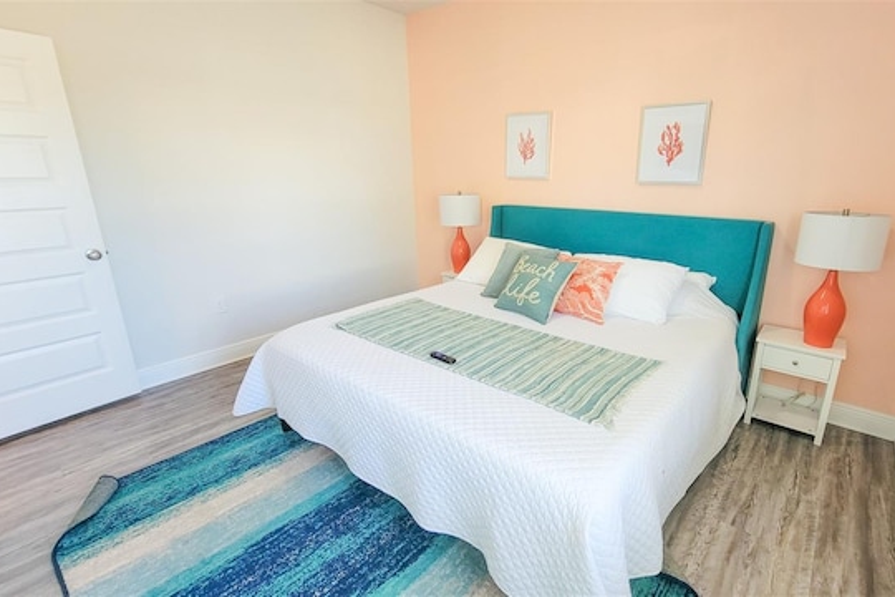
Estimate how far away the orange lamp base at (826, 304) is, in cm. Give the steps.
Opposite edges: (828, 270), (825, 349)
True span ≈ 39.2 cm
Span in the image = sqrt((828 - 825)^2 + (349 - 270)^2) = 79 px
Focal length ≈ 440 px
Distance from the camera = focal length * true span / span in the image = 440 * 39.2 / 79 = 218.3 cm
